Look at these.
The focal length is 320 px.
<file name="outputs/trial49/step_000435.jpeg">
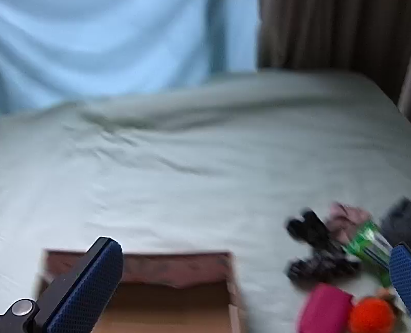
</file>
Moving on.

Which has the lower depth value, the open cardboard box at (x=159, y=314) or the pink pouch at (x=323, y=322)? the pink pouch
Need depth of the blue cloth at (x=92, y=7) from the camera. ~90.4 cm
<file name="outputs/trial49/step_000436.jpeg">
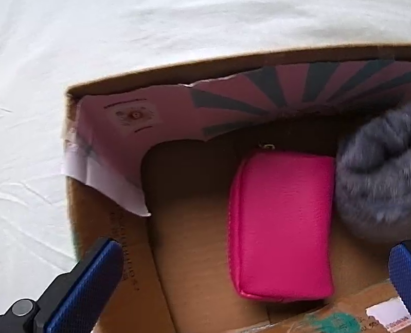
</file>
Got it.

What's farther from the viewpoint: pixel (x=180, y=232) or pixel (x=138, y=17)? pixel (x=138, y=17)
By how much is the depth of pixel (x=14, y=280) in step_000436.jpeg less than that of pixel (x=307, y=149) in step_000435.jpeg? 61.0 cm
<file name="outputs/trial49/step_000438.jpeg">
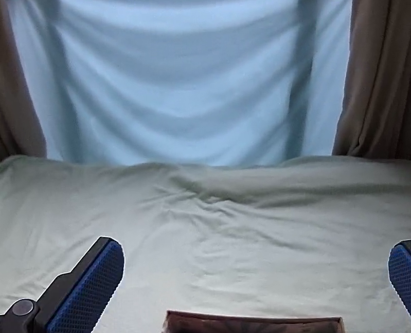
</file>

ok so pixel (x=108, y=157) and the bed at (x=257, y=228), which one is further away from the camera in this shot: pixel (x=108, y=157)
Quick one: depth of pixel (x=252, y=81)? ~104.4 cm
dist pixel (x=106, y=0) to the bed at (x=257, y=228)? ~86.5 cm
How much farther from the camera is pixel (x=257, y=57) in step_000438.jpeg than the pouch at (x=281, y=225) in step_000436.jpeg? 82.2 cm
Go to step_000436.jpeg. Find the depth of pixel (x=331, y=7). ~24.1 cm
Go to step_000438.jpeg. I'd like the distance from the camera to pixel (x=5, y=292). ~61.9 cm
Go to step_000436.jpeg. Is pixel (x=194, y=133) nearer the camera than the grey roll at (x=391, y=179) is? no
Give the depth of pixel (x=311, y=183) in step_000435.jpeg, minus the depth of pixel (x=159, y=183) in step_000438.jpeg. -20.4 cm
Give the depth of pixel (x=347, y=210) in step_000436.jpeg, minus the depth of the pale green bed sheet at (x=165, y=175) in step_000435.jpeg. -65.3 cm
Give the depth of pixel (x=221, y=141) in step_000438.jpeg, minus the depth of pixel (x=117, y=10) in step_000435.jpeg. 25.6 cm
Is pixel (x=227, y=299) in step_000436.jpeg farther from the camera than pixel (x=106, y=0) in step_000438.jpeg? no
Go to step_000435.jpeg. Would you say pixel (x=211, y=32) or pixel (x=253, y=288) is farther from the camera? pixel (x=211, y=32)
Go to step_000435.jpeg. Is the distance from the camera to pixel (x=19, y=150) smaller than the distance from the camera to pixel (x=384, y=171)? no
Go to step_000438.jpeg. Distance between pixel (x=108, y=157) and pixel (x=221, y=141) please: ~46.4 cm
